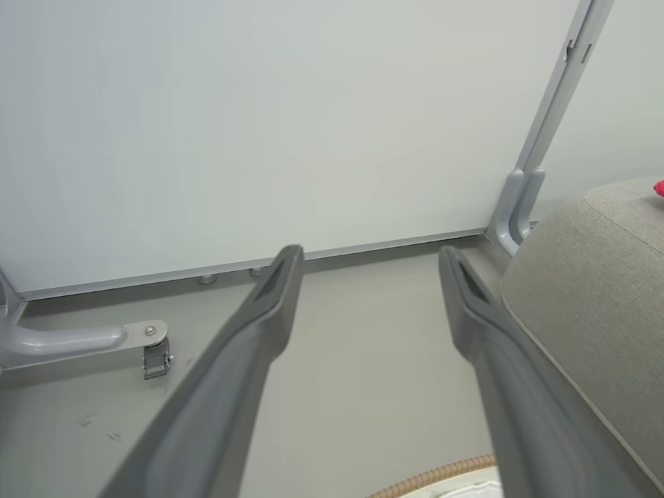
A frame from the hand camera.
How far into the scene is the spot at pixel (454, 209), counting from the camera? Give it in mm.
728
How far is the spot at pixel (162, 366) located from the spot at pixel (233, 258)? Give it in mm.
212
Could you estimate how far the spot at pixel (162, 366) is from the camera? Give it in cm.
52.0
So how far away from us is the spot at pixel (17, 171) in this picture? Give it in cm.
44.8
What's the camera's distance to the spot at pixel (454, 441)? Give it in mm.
493
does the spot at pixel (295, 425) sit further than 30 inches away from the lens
no
